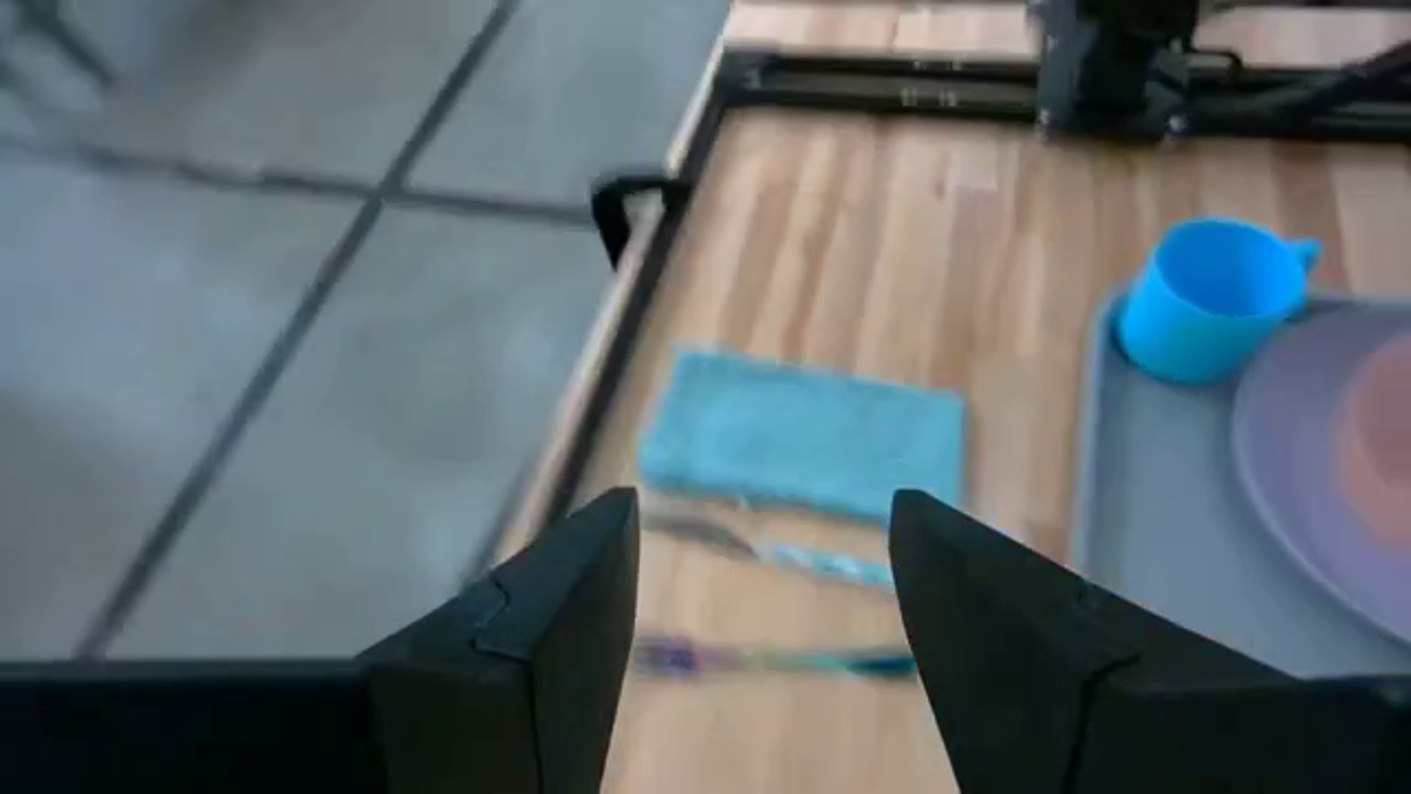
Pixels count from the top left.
> Please say which way the mug must be moved horizontally for it to be centred in this photo.
Left.
> In this image, would the teal cloth napkin near <777, 433> be right or left of the mug?
Left.
